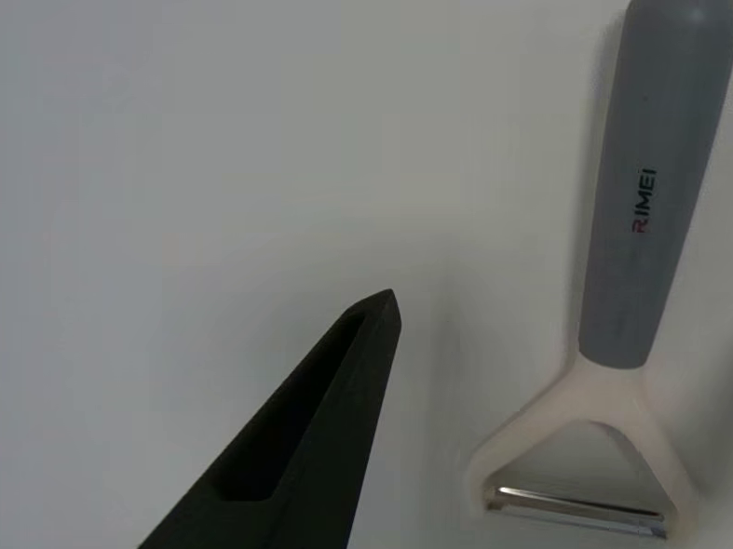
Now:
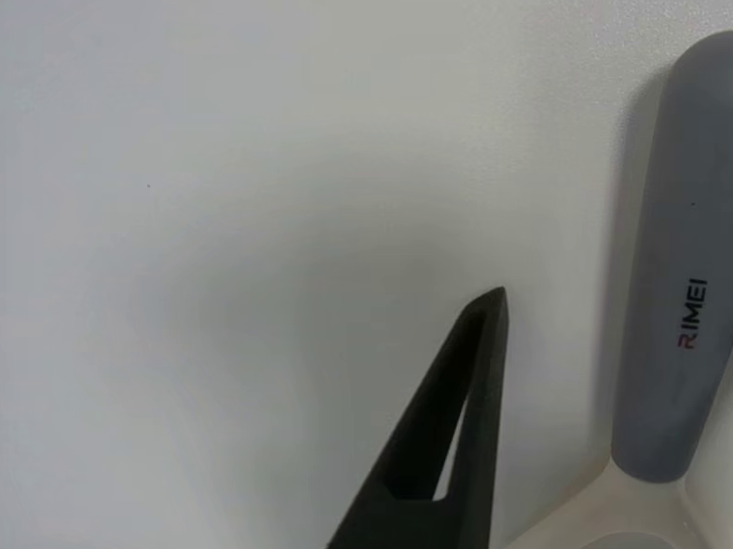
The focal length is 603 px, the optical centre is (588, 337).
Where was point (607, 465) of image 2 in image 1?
[576, 359]
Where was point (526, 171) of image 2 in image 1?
[517, 90]
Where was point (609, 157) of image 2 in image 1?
[586, 81]
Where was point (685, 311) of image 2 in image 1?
[638, 198]
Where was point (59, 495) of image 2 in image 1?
[102, 368]
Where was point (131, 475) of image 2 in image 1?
[165, 352]
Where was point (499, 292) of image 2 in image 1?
moved
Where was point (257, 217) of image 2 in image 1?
[294, 120]
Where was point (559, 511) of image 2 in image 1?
[532, 408]
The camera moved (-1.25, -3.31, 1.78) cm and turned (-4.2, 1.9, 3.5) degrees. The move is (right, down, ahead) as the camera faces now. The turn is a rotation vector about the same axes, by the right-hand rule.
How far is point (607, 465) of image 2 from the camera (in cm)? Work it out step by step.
Same point in image 1: (576, 359)
Lens distortion: small
With the camera's turn undone = (576, 359) rotated by (4.2, -1.9, -3.5) degrees = (556, 316)
Parallax in y = 316 − 465 = -149 px
Pixels from centre = 316 − 337 = -21 px
Depth = (focal length × move down − pixels from centre × move ahead) ÷ parallax = (603 × (-3.31) − (-21) × 1.78) ÷ (-149) = (-1995.93 − (-37.38)) ÷ (-149) = -1958.55 ÷ (-149) = 13.1 cm
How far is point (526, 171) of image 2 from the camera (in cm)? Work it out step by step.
Same point in image 1: (517, 90)
Lens distortion: small
With the camera's turn undone = (517, 90) rotated by (4.2, -1.9, -3.5) degrees = (477, 41)
Parallax in y = 41 − 171 = -130 px
Pixels from centre = 41 − 337 = -296 px
Depth = (focal length × move down − pixels from centre × move ahead) ÷ parallax = (603 × (-3.31) − (-296) × 1.78) ÷ (-130) = (-1995.93 − (-526.88)) ÷ (-130) = -1469.05 ÷ (-130) = 11.3 cm
